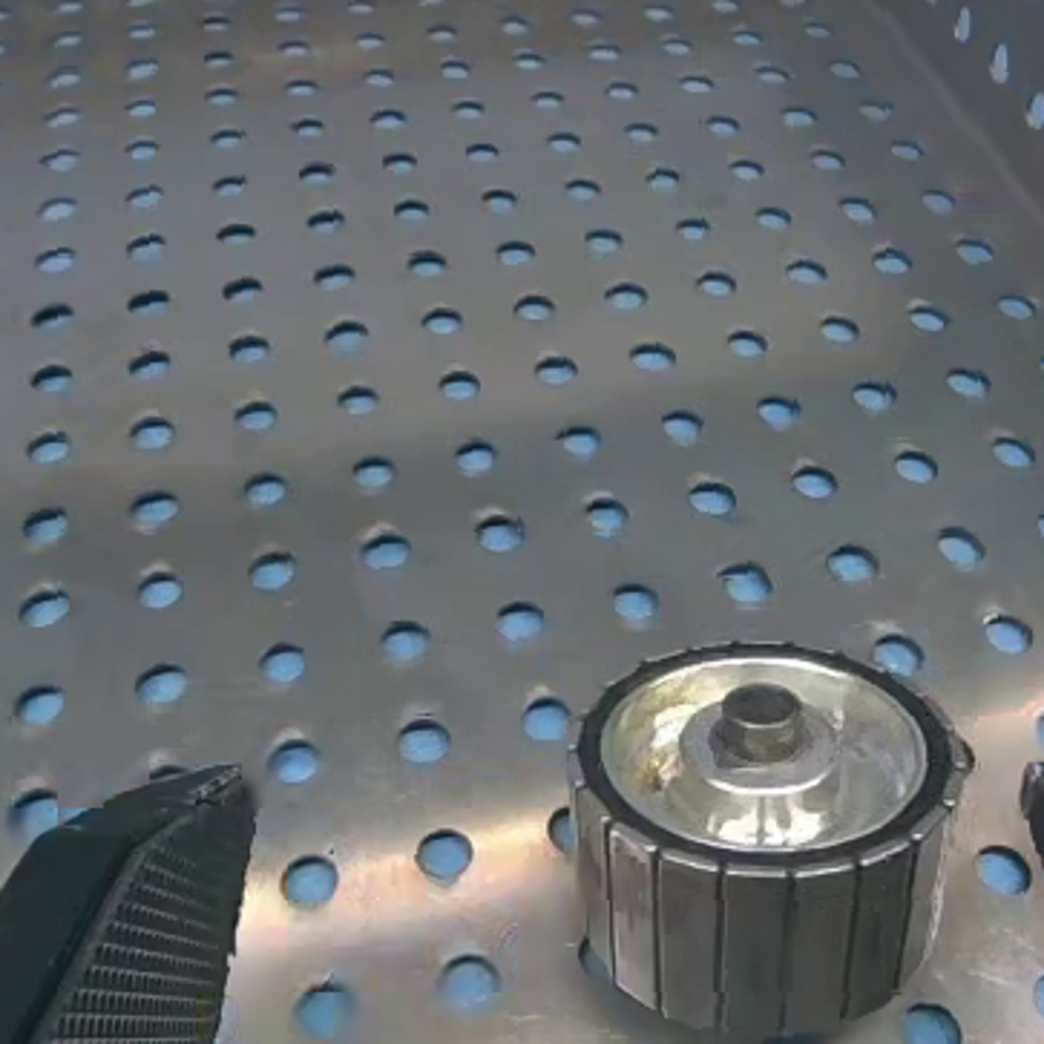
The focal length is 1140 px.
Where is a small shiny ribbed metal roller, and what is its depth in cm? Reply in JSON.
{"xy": [763, 786], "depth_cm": 12.9}
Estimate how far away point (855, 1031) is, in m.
0.15
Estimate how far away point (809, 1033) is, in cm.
14.7
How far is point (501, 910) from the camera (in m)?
0.16
